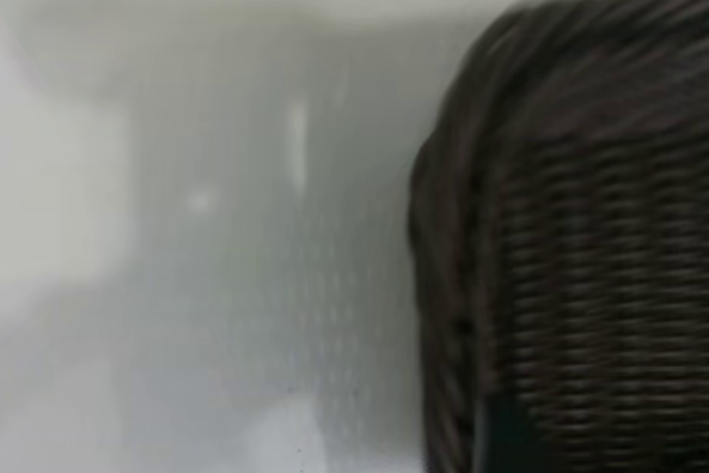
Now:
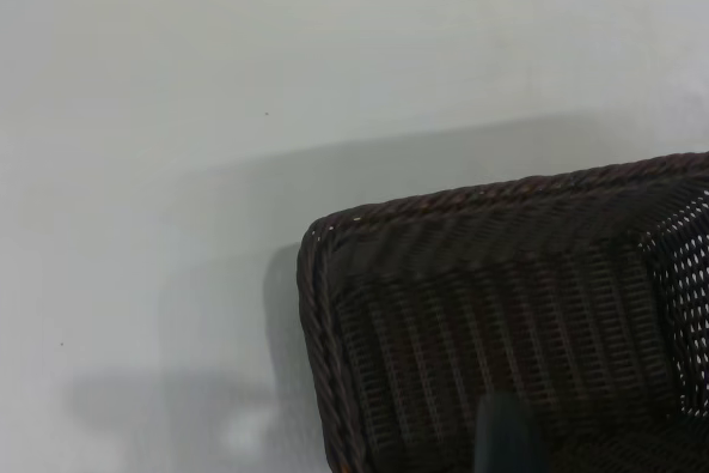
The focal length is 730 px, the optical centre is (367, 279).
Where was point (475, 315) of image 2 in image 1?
[684, 211]
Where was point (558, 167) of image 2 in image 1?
out of view
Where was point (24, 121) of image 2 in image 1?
out of view
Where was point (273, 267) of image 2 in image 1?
[336, 70]
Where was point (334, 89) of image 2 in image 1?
out of view
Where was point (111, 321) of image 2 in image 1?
[15, 139]
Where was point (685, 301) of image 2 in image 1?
out of view
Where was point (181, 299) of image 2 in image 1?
[155, 112]
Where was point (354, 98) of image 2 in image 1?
out of view
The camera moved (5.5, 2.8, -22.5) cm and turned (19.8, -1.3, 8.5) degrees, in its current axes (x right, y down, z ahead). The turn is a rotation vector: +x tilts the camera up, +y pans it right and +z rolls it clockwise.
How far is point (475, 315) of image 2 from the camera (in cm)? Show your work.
Same point in image 1: (684, 211)
Lens distortion: small
Without the rotation = (684, 211) rotated by (-19.8, 1.3, -8.5) degrees = (715, 417)
Parallax in x = 715 - 475 = 240 px
Pixels from centre = 715 - 367 = 348 px
Depth = (focal length × move right - pixels from centre × move ahead) / parallax = (730 × 5.5 - 348 × (-22.5)) / 240 = (4015 - (-7830)) / 240 = 11845 / 240 = 49.4 cm
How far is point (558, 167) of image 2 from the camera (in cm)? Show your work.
Same point in image 1: out of view, so can't triangulate
Depth ≈ 55.0 cm
